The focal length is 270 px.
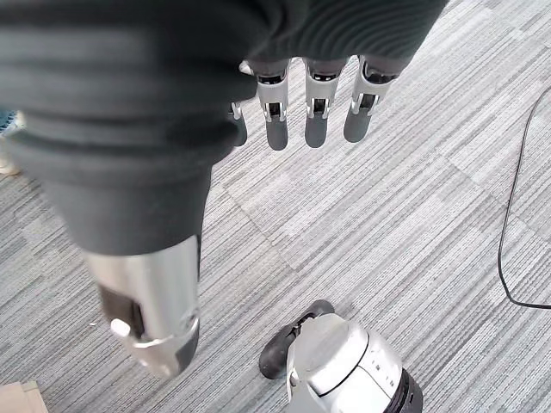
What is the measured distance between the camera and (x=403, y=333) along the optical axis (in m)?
0.537

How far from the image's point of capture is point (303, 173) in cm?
63.6

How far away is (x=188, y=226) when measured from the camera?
0.237 feet

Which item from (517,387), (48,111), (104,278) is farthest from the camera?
(517,387)

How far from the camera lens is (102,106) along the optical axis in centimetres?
4.8

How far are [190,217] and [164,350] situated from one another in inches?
1.79

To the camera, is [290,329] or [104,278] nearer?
[104,278]

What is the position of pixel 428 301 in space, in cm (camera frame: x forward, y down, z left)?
(55.1, 16.4, -33.4)

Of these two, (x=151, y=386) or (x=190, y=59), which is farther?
(x=151, y=386)

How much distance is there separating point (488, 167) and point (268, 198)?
508mm

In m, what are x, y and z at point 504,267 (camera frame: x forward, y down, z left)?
(0.561, 0.096, -0.500)

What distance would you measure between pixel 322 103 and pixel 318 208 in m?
0.459

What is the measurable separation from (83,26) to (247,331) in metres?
0.568

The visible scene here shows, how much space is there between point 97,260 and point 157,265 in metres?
0.014

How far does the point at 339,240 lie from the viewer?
590 mm

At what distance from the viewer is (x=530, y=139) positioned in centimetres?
63.5

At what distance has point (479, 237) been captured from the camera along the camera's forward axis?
58.0cm

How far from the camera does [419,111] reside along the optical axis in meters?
0.668

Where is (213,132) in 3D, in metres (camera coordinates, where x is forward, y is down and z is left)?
(0.062, -0.020, 0.011)

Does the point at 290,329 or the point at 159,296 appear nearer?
the point at 159,296

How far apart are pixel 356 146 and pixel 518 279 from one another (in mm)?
430

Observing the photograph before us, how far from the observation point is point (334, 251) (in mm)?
584

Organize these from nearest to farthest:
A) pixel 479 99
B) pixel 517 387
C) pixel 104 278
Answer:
pixel 104 278 → pixel 517 387 → pixel 479 99
